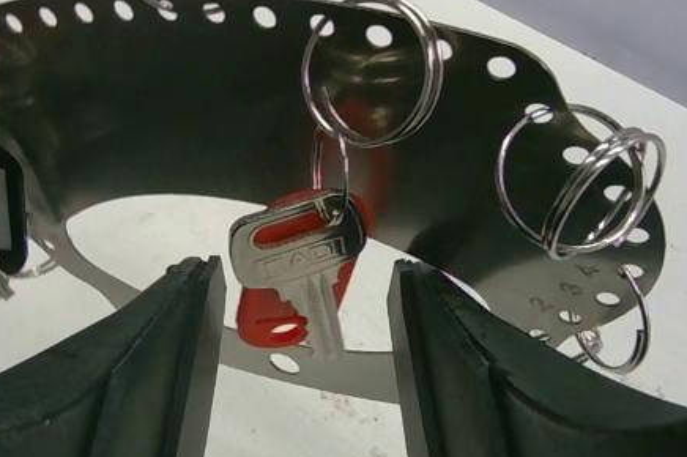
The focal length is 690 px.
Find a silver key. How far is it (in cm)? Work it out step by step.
Pixel: (293, 267)
Opposite edges: (229, 255), (336, 275)
Apparent size = sqrt((336 - 229)**2 + (275 - 255)**2) = 109 px
Physical size ~ 2.2 cm
Depth = focal length * physical size / apparent size = 690 * 2.2 / 109 = 13.9 cm
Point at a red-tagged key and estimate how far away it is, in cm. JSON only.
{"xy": [271, 325], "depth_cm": 14.5}
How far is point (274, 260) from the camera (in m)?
0.14
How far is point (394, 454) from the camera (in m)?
0.33
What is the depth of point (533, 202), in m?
0.13
